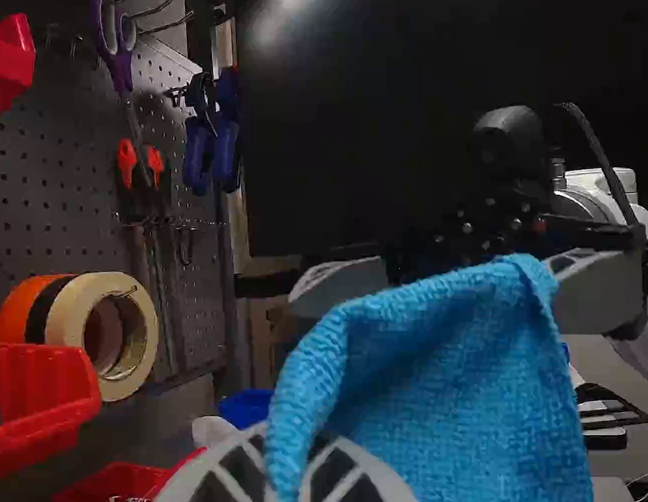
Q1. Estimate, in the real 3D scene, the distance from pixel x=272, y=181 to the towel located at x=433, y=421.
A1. 56.4cm

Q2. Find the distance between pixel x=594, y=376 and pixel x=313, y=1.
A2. 224.0cm

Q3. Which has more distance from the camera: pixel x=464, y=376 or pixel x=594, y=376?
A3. pixel x=594, y=376

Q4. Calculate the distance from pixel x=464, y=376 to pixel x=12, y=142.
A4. 50.0cm

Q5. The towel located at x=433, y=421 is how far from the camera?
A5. 12.4cm

